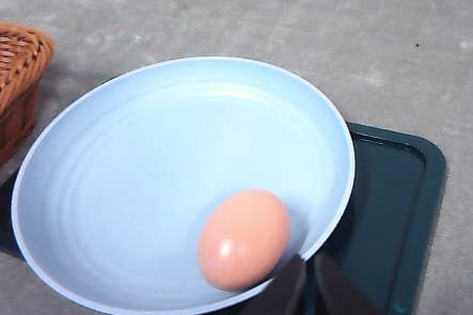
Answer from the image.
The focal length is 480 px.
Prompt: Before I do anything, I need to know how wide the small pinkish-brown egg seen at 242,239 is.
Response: roughly 1.7 in

